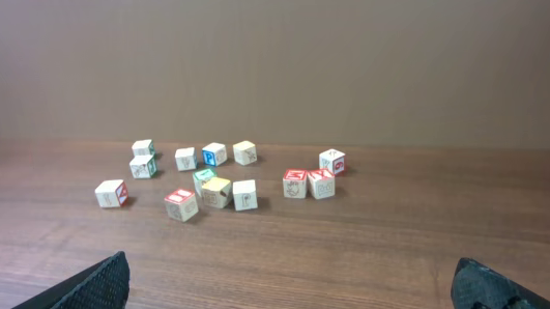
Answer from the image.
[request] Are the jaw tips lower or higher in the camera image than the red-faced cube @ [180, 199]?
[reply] In the camera image, the jaw tips appear lower than the red-faced cube @ [180, 199].
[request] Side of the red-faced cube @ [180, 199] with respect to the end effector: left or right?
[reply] Horizontally, the red-faced cube @ [180, 199] is offset from the gripper to the left.
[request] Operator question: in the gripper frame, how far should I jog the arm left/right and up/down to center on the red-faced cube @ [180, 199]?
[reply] To center the red-faced cube @ [180, 199] on the tool axis, the gripper moves 0.147 m to the left and 0.170 m down.
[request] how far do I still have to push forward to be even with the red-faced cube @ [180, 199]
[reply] The forward offset of the red-faced cube @ [180, 199] from the gripper's fingertips along the gripper's axis is 0.301 m.
